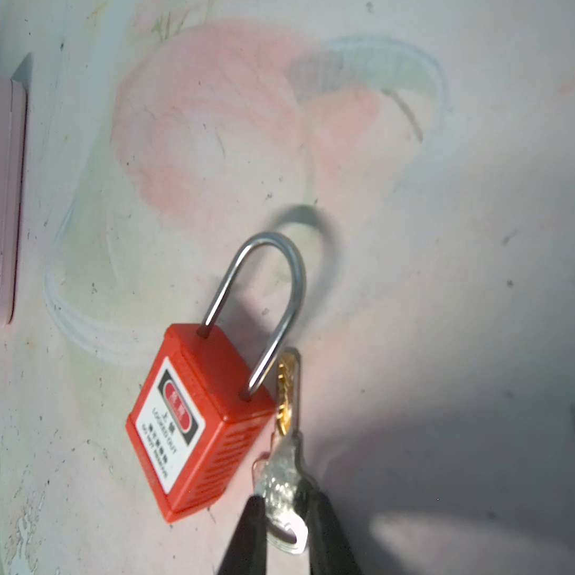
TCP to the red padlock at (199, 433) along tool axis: 0.015 m
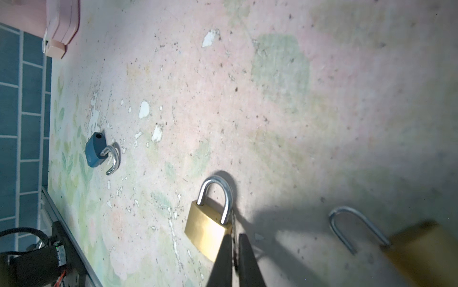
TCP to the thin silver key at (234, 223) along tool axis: 0.016 m
